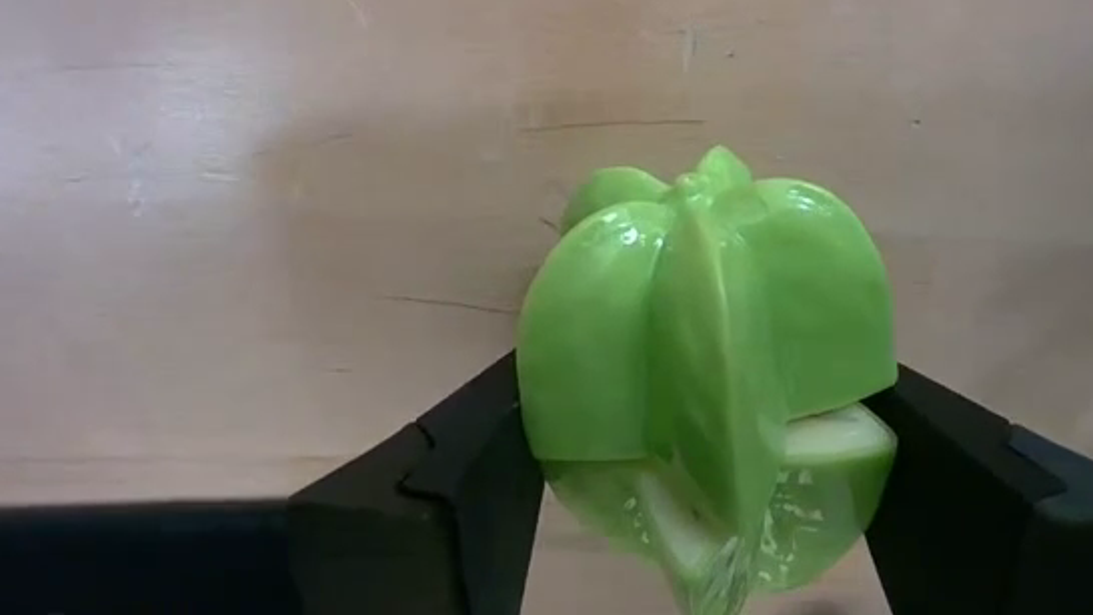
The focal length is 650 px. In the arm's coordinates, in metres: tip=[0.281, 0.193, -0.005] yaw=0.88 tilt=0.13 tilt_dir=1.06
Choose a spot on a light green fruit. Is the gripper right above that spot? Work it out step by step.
Light green fruit: at (705, 377)
Where the gripper would land: (704, 376)
Error right in the picture ≈ -0.007 m
Error up in the picture ≈ 0.016 m
Picture right, in the arm's axes = (cos(yaw), sin(yaw)) = (cos(0.88), sin(0.88)) = (0.637, 0.771)
Picture up, in the arm's axes = (-sin(yaw), cos(yaw)) = (-0.771, 0.637)
Move = error right × picture right + error up × picture up = -0.007 × (0.637, 0.771) + 0.016 × (-0.771, 0.637) = (-0.017, 0.005) m
Goal = tip + move = (0.281, 0.193) + (-0.017, 0.005) = (0.264, 0.198) m
Length of the move = √((-0.017)² + 0.005²) = 0.018 m
Lined up (within 0.02 m)? 0.018 < 0.02, so yes
